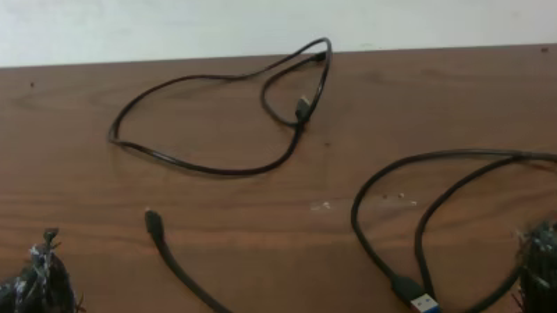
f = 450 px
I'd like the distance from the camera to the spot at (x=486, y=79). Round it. The depth is 20 inches.
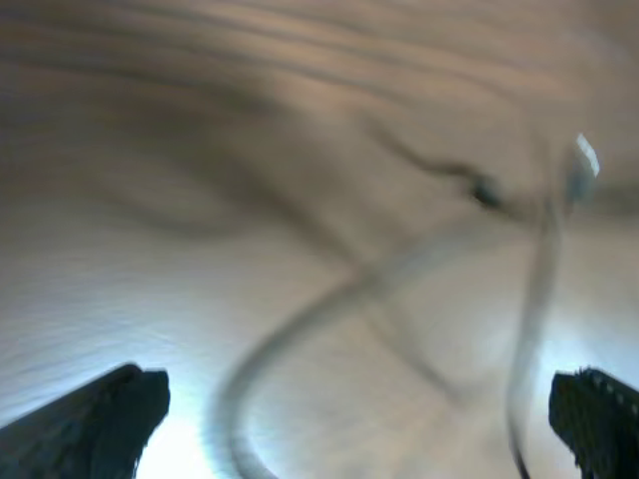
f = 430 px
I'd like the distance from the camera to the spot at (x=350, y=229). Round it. The depth is 9 inches.
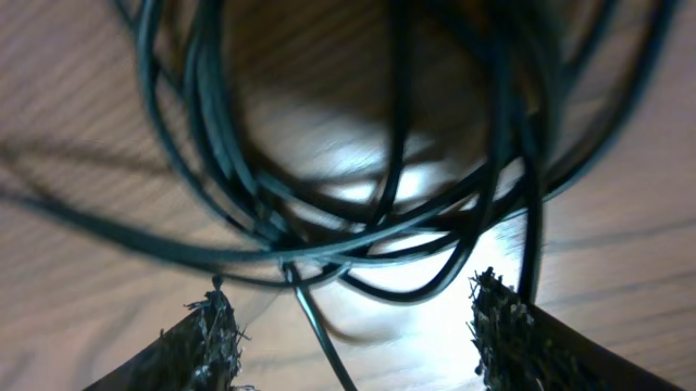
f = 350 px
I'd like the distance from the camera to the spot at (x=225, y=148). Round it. The depth is 5 inches.
